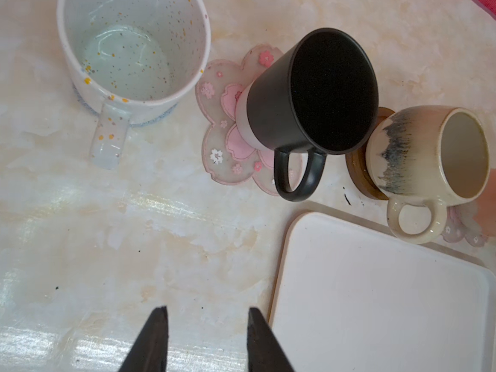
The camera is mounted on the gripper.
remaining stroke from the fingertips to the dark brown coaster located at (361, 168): 0.238 m
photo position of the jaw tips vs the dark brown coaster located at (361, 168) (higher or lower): lower
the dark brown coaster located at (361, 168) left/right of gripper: right
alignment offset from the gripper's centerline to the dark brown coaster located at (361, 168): right by 0.189 m, down by 0.078 m
